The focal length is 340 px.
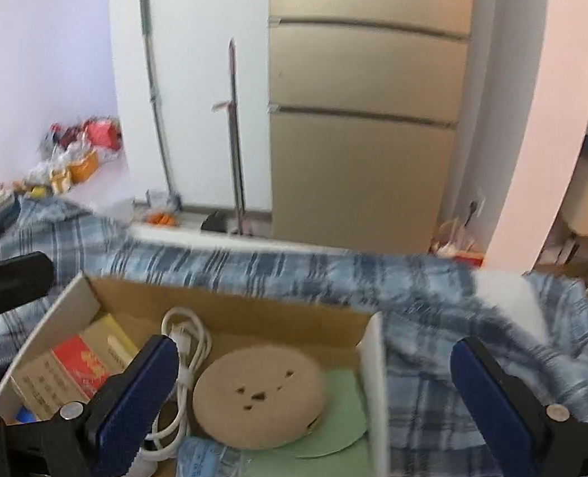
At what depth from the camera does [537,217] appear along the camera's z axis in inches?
39.00

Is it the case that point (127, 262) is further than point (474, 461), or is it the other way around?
point (127, 262)

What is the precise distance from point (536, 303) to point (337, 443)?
0.849 feet

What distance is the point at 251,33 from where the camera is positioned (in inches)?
48.07

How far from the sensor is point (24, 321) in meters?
0.230

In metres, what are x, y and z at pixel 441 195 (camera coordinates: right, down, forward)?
(0.431, -0.128, 0.939)

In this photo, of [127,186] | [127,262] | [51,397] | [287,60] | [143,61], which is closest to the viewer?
[51,397]

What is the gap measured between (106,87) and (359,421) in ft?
11.633

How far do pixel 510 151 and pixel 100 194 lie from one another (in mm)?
2267

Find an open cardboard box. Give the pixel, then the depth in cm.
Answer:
(376, 421), 16.6 cm

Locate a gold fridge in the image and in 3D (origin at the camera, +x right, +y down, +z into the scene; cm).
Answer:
(370, 91), at (19.5, -38.2, 82.1)

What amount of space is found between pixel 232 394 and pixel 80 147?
2.680 metres

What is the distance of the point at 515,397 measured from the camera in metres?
0.070

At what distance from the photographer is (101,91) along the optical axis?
2707 mm

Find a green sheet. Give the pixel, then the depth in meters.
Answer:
(341, 454), 0.157 meters

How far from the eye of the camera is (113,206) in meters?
1.881

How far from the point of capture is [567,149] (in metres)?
0.826

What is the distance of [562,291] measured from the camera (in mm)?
269

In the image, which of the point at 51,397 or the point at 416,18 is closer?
the point at 51,397

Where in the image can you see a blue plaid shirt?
(428, 390)

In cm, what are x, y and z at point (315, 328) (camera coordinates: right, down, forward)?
(1.5, 6.4, 24.1)
